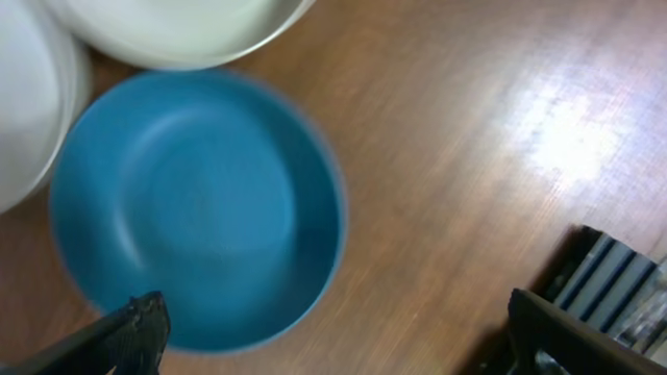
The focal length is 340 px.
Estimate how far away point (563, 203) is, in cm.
27.8
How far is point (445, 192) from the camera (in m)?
0.276
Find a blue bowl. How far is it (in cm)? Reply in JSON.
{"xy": [200, 217], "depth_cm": 27.8}
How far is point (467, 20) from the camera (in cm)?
25.6
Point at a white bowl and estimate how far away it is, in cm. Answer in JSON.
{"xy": [163, 34], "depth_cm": 25.7}
